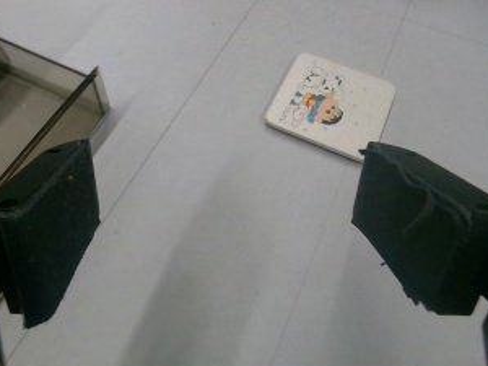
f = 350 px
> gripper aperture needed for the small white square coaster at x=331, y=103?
6 cm.
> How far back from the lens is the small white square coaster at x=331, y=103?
19 cm.
